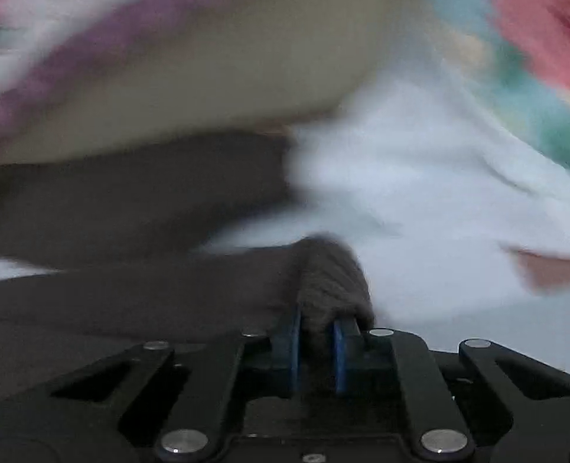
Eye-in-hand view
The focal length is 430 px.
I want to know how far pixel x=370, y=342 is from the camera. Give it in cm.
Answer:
Approximately 10.1 centimeters
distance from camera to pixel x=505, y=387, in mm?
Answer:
Approximately 68 millimeters
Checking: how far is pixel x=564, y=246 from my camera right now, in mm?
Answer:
Approximately 205 millimeters
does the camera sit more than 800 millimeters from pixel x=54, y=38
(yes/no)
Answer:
No
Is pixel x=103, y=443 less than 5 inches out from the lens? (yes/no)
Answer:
Yes
